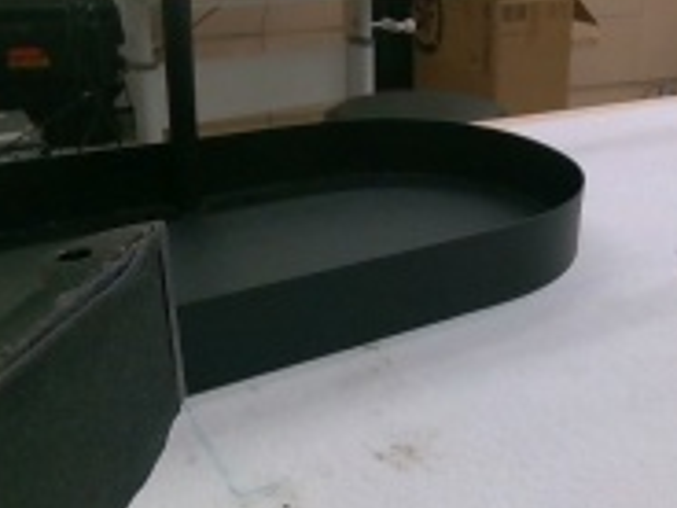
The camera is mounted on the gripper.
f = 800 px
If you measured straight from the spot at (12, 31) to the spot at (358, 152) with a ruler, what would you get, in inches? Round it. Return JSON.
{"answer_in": 95}
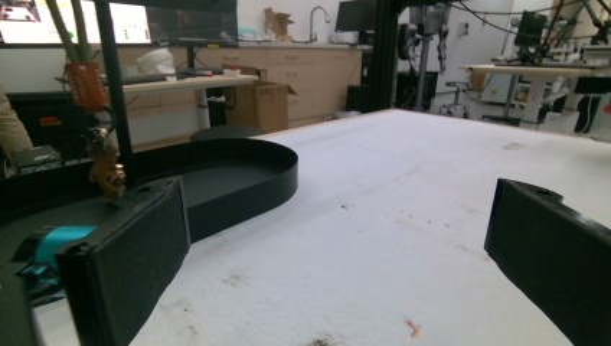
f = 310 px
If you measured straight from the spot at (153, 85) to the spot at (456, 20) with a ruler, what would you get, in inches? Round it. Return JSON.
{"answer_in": 151}
